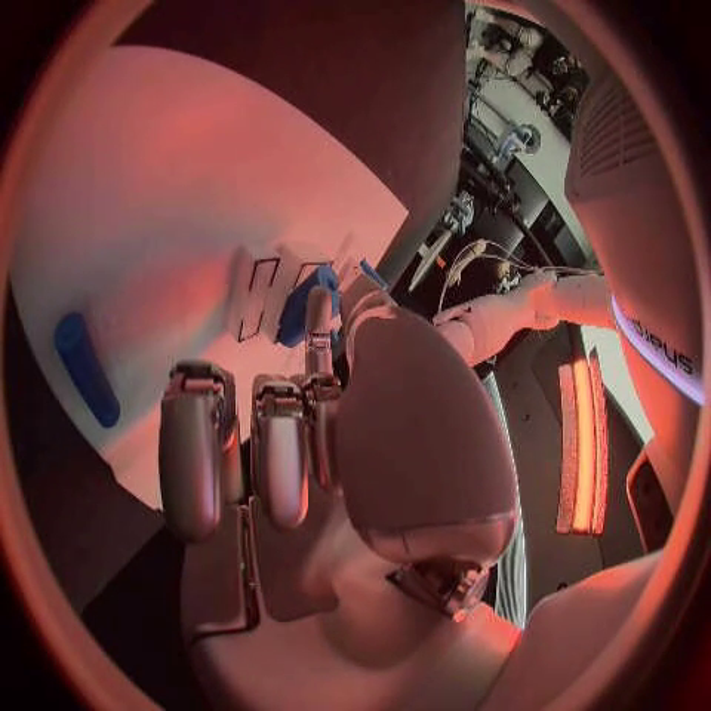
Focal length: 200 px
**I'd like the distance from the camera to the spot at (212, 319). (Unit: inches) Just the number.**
4.2

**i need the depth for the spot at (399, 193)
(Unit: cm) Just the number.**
20.9

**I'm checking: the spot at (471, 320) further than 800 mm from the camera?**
No

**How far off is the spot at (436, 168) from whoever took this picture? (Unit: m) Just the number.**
0.246

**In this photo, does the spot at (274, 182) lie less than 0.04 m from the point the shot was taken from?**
No

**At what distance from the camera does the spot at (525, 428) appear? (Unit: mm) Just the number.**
1767

